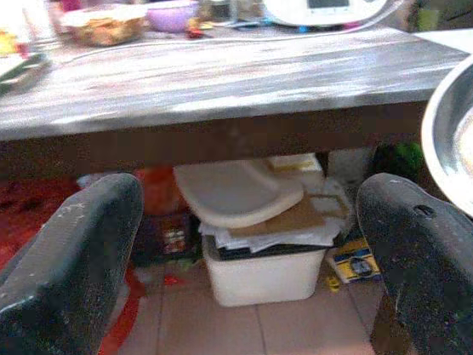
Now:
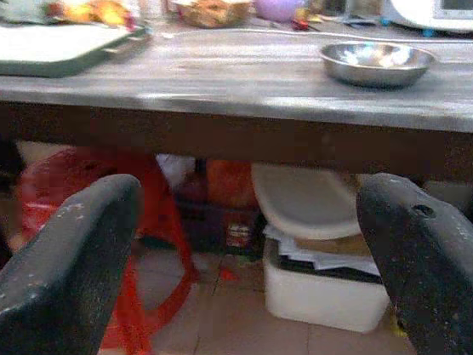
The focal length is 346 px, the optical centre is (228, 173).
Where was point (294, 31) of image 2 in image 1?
[189, 39]
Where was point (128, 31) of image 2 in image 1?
[21, 59]
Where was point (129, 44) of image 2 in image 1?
[27, 72]
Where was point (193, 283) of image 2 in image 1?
[140, 297]
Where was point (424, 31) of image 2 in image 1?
[298, 28]
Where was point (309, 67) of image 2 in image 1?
[208, 72]
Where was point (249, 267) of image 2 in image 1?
[192, 269]
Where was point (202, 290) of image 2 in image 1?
[151, 302]
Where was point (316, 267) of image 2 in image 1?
[252, 251]
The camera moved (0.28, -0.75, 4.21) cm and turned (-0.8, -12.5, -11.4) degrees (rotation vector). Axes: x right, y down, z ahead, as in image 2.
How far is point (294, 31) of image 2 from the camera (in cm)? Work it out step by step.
Same point in image 1: (189, 39)
Lens distortion: small
Without the rotation = (189, 39) rotated by (0.8, 12.5, 11.4) degrees = (292, 35)
Parallax in y = 35 - 31 = 4 px, too small to triangulate
Depth ≈ 68.4 cm
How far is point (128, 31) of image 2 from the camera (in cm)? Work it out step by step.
Same point in image 1: (21, 59)
Lens distortion: small
Without the rotation = (21, 59) rotated by (0.8, 12.5, 11.4) degrees = (136, 36)
Parallax in x = 136 - 128 = 8 px, too small to triangulate
Depth ≈ 59.6 cm
